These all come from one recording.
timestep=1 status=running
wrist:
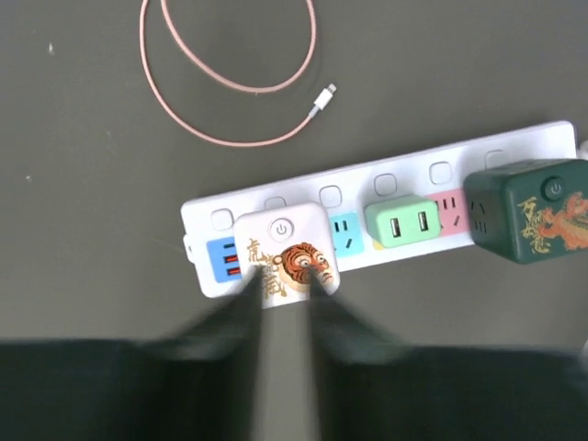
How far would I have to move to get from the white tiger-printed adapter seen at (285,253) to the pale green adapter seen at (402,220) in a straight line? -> Roughly 3.1 inches.
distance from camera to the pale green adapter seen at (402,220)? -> That's 8.9 inches.
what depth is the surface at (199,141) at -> It's roughly 11.5 inches from the lens.
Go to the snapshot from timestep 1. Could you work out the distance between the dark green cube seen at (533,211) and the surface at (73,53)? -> 13.8 inches or so.
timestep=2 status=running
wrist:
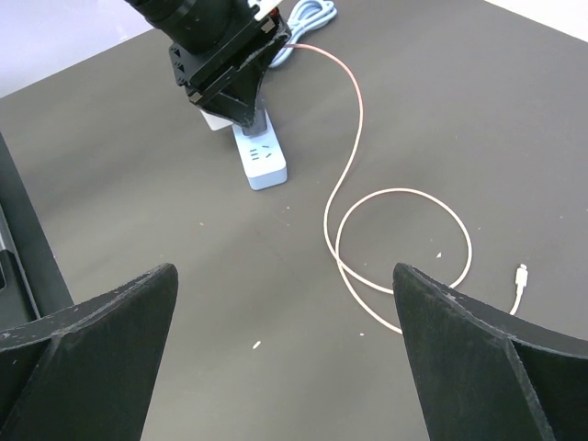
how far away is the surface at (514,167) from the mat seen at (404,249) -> About 6.4 inches apart.
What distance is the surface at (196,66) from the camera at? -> I'd estimate 11.2 inches.
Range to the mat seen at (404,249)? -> Maybe 13.5 inches.
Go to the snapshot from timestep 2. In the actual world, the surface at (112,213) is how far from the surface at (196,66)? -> approx 8.0 inches
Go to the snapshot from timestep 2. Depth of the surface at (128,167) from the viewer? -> Approximately 17.0 inches.
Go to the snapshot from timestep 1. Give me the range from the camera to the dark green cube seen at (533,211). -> 8.4 inches or so.
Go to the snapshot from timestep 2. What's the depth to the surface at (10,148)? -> Roughly 18.6 inches from the viewpoint.
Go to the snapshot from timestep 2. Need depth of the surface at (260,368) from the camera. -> It's 11.7 inches away.
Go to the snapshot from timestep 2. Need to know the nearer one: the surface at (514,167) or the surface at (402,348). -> The surface at (402,348) is nearer the lens.
